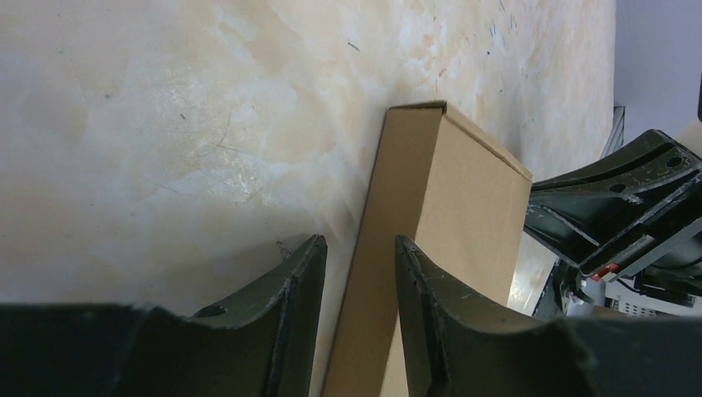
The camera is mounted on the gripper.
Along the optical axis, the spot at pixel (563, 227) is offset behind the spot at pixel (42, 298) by 17.8 centimetres.
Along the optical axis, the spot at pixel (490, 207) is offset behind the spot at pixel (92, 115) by 11.0 centimetres.
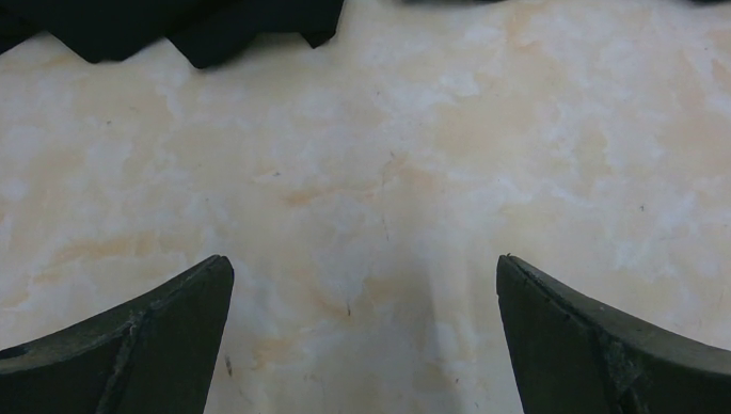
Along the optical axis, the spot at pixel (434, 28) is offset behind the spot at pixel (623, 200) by 4.9 centimetres.
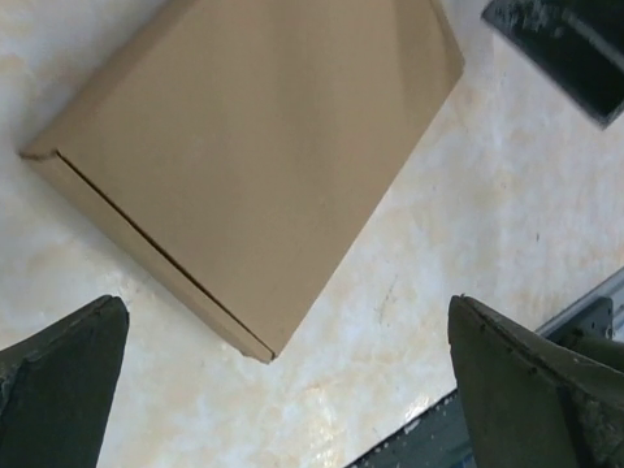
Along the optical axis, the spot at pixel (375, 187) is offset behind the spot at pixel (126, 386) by 5.0 centimetres.
